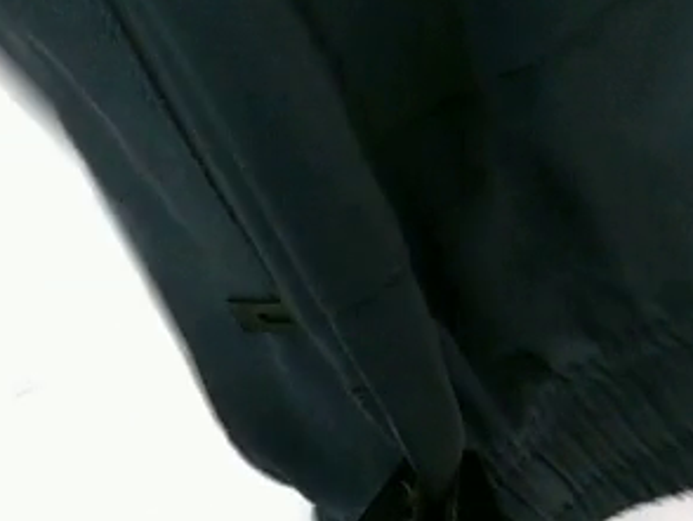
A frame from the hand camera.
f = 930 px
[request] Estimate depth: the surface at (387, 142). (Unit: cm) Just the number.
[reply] 17
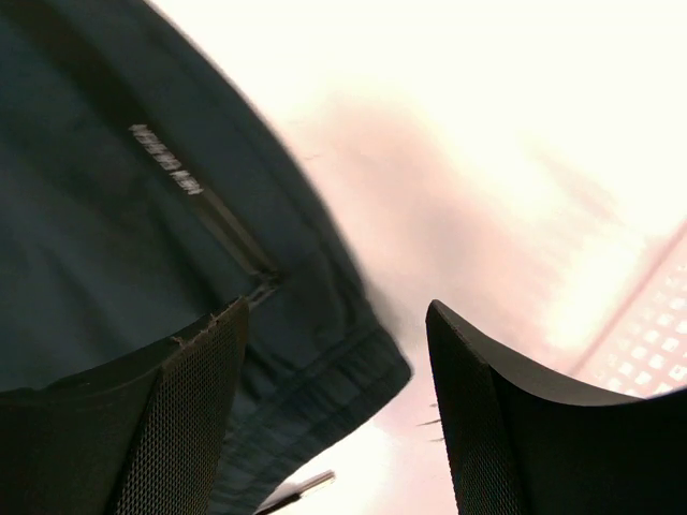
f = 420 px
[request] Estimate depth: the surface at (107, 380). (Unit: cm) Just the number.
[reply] 8
